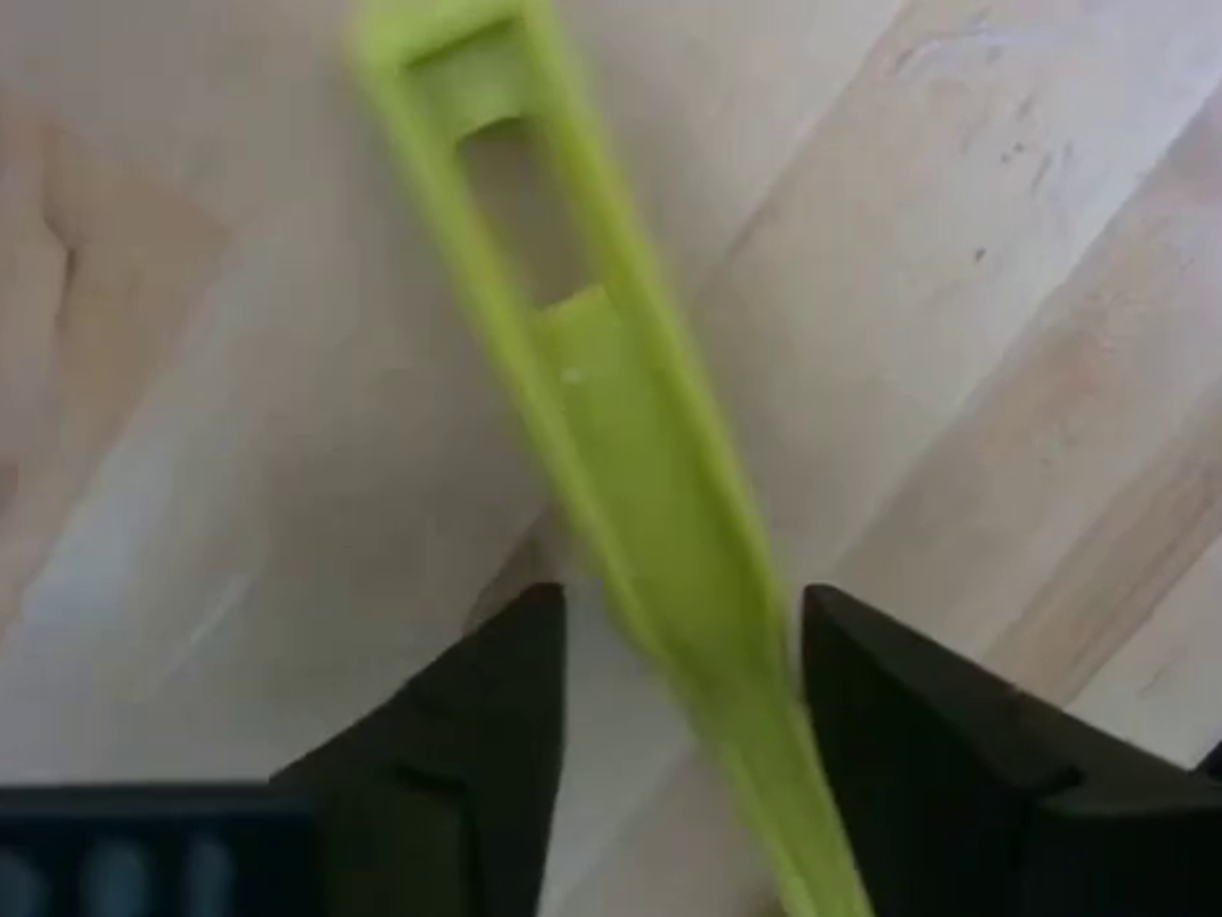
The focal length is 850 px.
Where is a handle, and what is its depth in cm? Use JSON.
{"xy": [643, 489], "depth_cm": 9.9}
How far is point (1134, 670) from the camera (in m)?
0.18
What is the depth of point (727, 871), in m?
0.16
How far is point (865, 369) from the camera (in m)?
0.11
